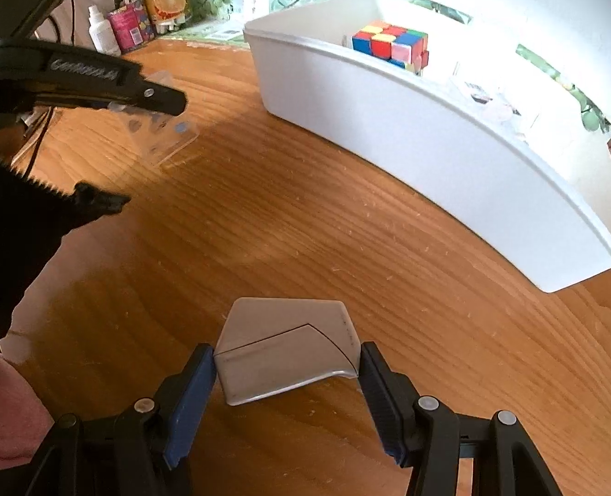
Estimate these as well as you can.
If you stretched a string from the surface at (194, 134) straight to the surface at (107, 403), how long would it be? 19.6 cm
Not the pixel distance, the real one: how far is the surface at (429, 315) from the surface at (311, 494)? 12.3 cm
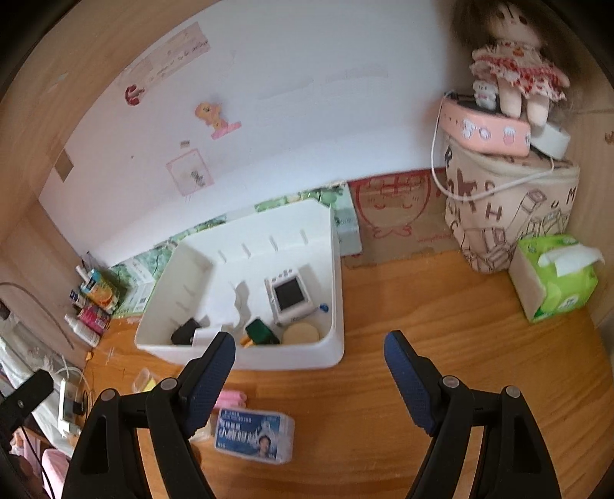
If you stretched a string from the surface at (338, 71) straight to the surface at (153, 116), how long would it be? 28.0 cm
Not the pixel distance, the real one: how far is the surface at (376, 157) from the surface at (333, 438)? 37.0 cm
